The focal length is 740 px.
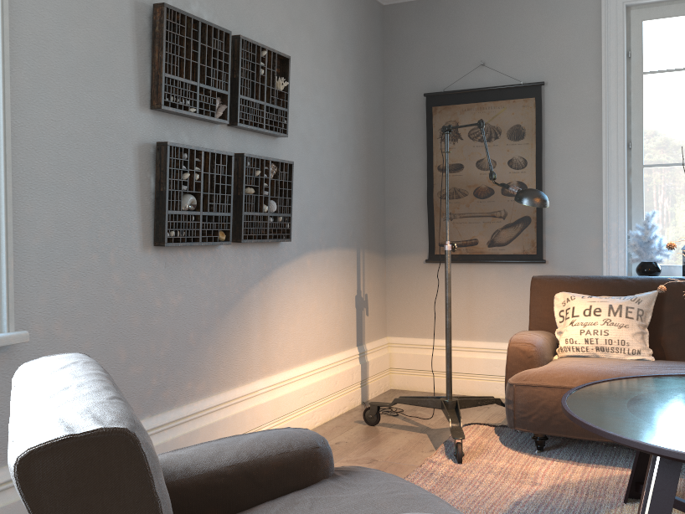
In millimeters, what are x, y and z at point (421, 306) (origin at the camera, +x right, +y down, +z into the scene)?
(539, 339, 5065)

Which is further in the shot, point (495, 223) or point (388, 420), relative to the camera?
point (495, 223)

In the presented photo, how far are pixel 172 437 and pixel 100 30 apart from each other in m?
1.60

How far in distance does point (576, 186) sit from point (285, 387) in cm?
220

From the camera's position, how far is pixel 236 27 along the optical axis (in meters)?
3.48

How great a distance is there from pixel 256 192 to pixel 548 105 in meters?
2.14

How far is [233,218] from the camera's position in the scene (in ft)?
11.3

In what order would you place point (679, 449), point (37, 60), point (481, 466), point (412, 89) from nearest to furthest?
point (679, 449), point (37, 60), point (481, 466), point (412, 89)

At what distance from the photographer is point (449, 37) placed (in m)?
4.92

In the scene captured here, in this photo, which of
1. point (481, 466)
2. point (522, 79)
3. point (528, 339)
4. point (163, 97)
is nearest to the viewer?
point (163, 97)

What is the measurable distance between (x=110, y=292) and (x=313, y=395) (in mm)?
1662

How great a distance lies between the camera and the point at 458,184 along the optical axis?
4887 millimetres

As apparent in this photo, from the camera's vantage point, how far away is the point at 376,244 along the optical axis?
16.5 ft

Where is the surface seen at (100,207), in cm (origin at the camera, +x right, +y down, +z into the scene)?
(-88, -18, 268)

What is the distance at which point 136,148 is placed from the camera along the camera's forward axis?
286cm

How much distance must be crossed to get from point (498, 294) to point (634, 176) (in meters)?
1.10

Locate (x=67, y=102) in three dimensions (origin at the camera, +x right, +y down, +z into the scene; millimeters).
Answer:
(-947, -532, 2542)

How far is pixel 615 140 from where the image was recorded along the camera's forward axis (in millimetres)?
4484

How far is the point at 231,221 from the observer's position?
3.34 meters

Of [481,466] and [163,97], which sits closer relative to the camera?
[163,97]

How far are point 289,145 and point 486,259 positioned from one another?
5.34ft

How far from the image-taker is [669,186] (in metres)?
4.42

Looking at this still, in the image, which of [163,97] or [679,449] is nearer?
[679,449]
